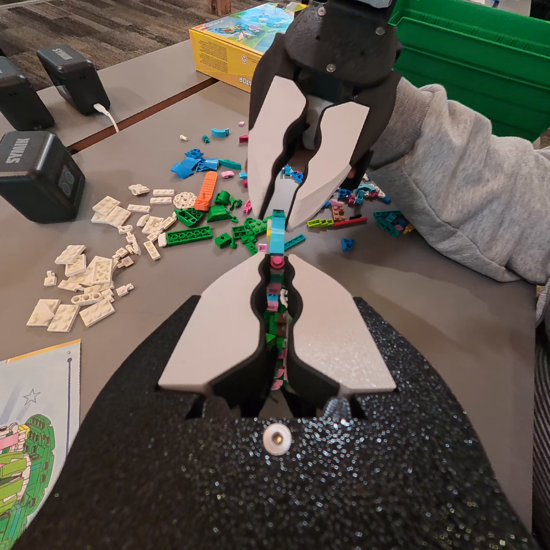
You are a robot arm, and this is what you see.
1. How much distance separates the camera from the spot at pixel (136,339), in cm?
20.6 centimeters
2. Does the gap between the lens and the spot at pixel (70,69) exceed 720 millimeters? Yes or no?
No
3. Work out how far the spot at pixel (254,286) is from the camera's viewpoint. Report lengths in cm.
10.0 centimeters
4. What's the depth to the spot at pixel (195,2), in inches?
112.3 inches
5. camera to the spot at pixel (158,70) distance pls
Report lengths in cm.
45.7 centimeters
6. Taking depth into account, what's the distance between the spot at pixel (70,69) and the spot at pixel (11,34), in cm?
309.3 centimeters
